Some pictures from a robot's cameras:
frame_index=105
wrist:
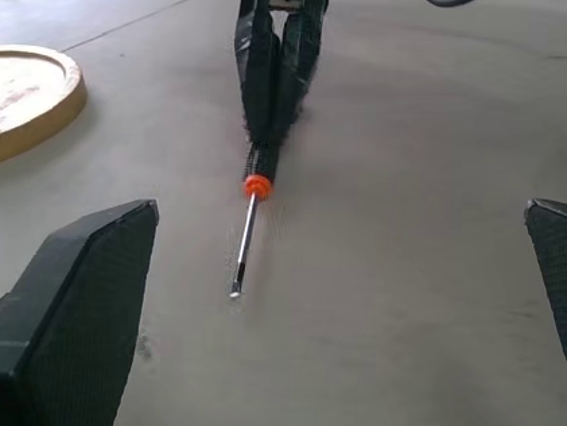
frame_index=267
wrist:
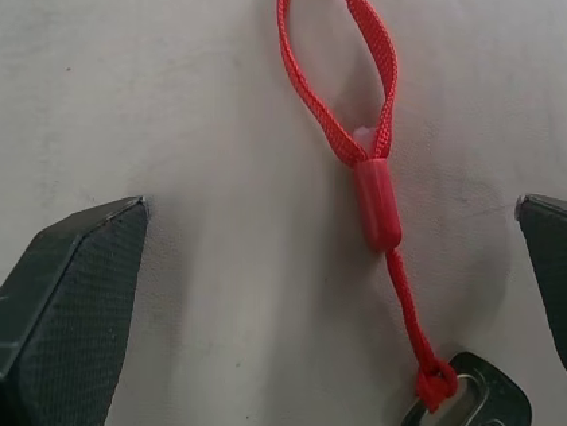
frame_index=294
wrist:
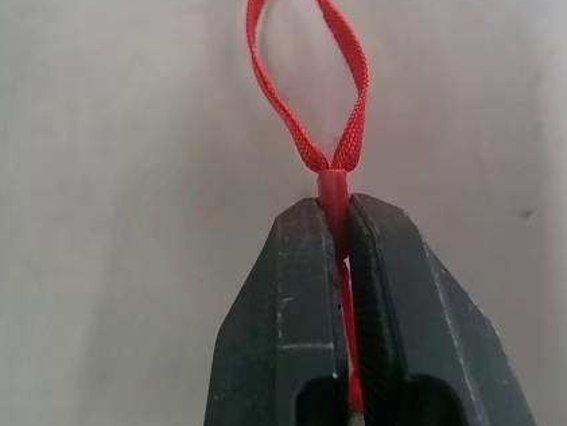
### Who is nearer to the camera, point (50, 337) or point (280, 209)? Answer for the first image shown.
That's point (50, 337).

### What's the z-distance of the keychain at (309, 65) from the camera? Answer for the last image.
Its depth is about 11.3 cm.

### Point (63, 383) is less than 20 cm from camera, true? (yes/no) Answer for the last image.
yes

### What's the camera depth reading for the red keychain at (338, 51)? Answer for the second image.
Roughly 11.3 cm from the viewpoint.

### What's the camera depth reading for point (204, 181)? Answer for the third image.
Close to 11.2 cm.

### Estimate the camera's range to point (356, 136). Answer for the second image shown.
10.3 cm.

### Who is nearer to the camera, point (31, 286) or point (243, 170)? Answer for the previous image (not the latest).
I'd say point (31, 286).

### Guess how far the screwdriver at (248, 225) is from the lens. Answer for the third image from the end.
That's 18.2 cm.

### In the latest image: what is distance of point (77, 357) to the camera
10.6 cm or so.

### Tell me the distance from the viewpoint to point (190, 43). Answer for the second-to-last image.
It's roughly 11.2 cm from the lens.

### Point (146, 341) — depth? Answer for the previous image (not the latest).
Roughly 10.0 cm from the viewpoint.

